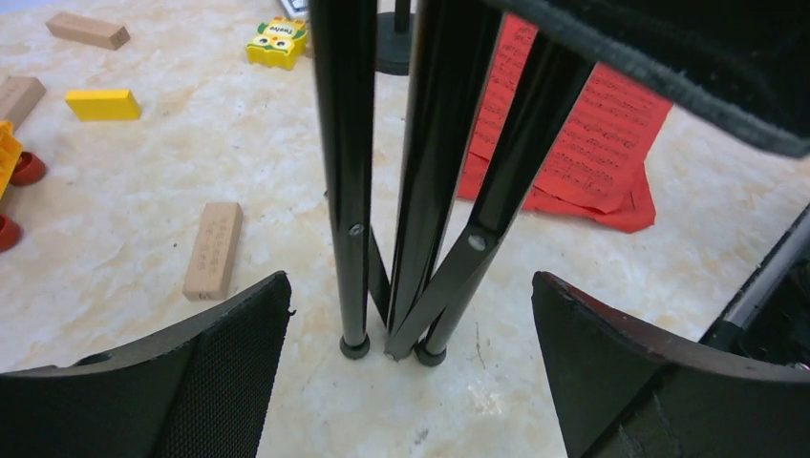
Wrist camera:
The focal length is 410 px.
Among the wooden block seen at 206,276 and the yellow brick seen at 96,105, the end effector's fingertips are closer to the wooden block.
The fingertips would draw even with the colourful toy vehicle seen at 21,164 after a forward move of 16.3 cm.
For alignment with the colourful toy vehicle seen at 21,164, the direction of travel is left.
